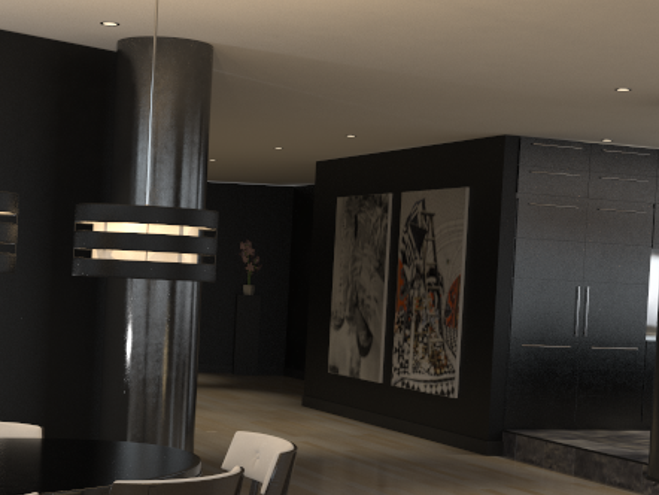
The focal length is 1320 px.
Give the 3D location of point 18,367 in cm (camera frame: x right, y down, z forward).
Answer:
(-176, 68, 732)

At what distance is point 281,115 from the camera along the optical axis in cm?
1069

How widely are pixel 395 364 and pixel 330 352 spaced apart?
56.7 inches

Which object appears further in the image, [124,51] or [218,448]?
[218,448]

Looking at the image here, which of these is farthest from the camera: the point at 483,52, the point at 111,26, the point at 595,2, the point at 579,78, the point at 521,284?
the point at 521,284

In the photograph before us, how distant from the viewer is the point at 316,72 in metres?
8.37

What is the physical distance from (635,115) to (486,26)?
11.5 ft

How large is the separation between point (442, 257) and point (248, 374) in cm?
705

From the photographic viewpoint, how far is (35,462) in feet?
14.5

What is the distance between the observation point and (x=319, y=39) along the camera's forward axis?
7.22 metres

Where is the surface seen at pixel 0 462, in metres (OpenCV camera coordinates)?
(-1.11, 0.73, 4.36)

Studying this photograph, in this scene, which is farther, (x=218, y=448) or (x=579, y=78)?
(x=218, y=448)

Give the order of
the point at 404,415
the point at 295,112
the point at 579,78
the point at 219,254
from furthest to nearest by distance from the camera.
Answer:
1. the point at 219,254
2. the point at 404,415
3. the point at 295,112
4. the point at 579,78

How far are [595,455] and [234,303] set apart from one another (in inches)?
366

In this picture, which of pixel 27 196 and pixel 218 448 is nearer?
pixel 27 196

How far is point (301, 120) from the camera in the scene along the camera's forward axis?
10.9 metres

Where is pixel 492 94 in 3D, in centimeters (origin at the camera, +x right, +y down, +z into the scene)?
(109, -102, 909)

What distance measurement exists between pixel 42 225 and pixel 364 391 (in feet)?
21.3

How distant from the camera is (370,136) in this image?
12.0 m

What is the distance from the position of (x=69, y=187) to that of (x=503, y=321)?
16.2 ft

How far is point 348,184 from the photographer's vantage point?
14.0m

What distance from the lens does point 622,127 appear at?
10642 millimetres

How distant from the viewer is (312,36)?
7.14 metres
